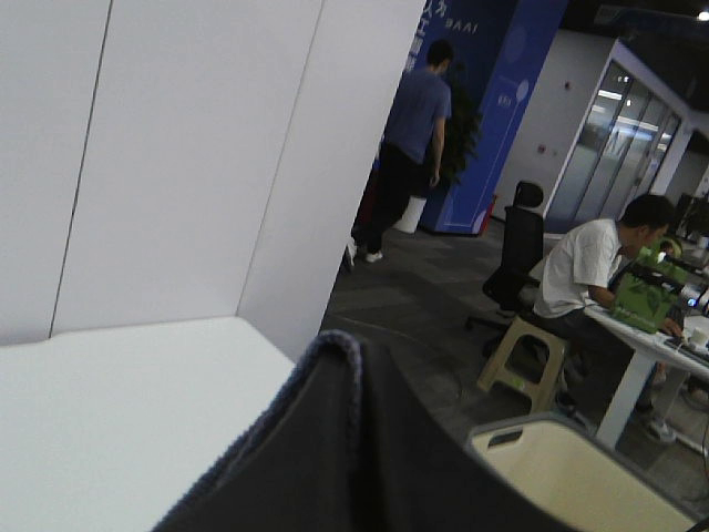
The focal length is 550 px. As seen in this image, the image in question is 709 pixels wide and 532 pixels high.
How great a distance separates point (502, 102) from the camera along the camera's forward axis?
6062 mm

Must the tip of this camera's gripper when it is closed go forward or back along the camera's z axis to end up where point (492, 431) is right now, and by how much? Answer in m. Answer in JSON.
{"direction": "forward", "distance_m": 0.643}

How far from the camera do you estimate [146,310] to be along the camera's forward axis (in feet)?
3.634

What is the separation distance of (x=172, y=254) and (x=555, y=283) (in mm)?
2340

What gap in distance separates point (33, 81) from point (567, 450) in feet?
3.116

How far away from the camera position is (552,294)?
292.5 centimetres

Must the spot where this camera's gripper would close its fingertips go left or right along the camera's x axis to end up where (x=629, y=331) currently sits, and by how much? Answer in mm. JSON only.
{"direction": "right", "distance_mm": 1220}

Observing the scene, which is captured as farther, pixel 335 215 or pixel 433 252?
pixel 433 252

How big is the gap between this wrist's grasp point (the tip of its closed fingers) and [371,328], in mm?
3312

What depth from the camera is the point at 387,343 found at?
3.266 m

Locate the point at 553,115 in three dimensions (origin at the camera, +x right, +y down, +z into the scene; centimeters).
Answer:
(250.1, -156.6, 685.5)

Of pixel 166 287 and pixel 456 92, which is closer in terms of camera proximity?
pixel 166 287

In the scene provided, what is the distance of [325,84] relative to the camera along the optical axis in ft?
4.047

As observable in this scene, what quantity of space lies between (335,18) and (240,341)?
722 millimetres

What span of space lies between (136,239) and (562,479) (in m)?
0.825

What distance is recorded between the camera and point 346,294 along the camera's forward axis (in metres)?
3.802

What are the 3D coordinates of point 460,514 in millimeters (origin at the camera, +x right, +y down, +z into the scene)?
(12, 30, 61)

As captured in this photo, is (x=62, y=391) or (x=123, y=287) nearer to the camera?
(x=62, y=391)

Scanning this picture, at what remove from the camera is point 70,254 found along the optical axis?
3.085 ft

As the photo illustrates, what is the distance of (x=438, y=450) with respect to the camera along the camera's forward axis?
0.253 ft

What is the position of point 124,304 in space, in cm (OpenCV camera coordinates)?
(-44.1, 12.1, 106.3)

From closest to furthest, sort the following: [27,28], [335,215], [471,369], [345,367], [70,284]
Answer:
[345,367] < [27,28] < [70,284] < [335,215] < [471,369]

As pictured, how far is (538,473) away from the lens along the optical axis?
2.754 ft

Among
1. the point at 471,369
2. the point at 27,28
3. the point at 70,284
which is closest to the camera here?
the point at 27,28

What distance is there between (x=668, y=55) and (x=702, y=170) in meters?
1.444

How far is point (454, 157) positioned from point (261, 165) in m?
4.912

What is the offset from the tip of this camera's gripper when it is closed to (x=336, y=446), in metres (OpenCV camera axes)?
(-0.002, -0.002, -0.042)
